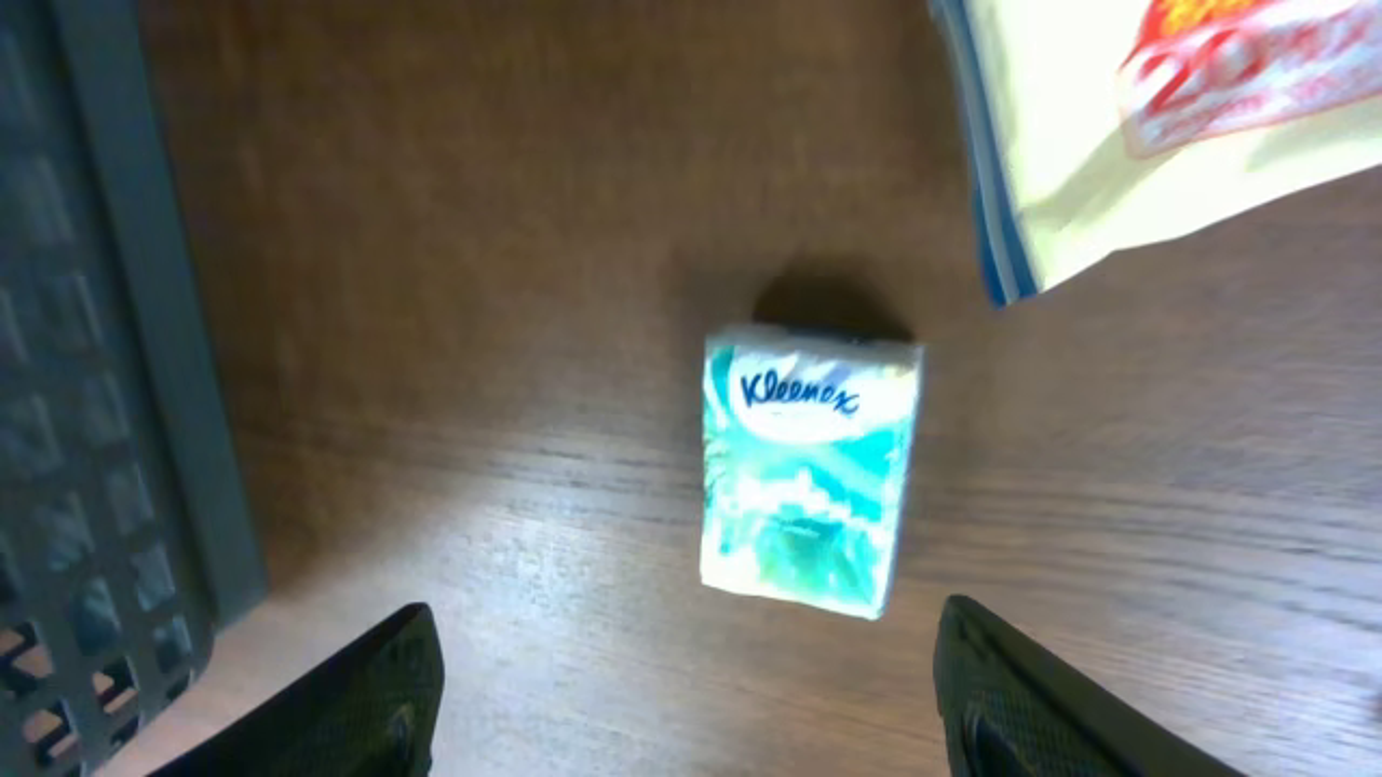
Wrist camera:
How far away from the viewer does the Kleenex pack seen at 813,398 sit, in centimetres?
Approx. 16.8 cm
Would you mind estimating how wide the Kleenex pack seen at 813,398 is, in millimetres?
Approx. 50 mm
